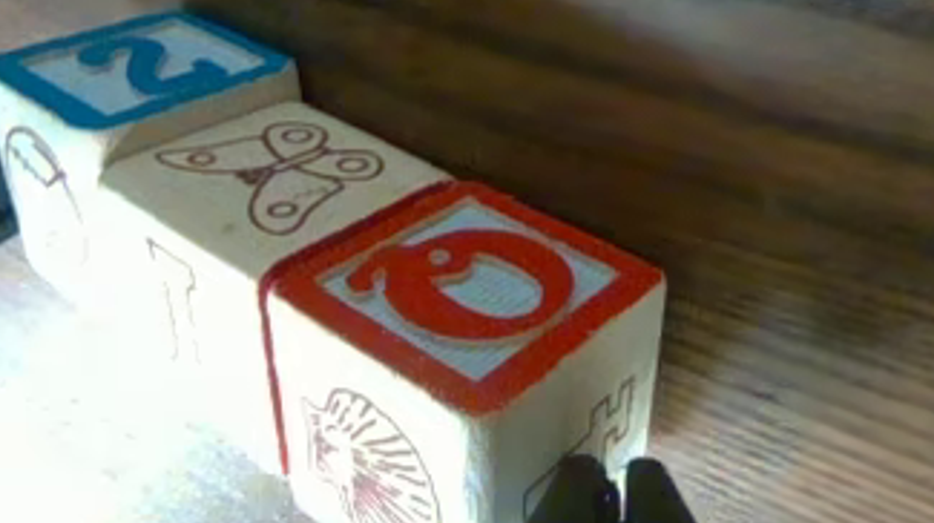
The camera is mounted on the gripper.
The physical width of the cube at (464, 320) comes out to 4.3 centimeters.
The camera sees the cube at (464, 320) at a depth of 9.0 centimeters.
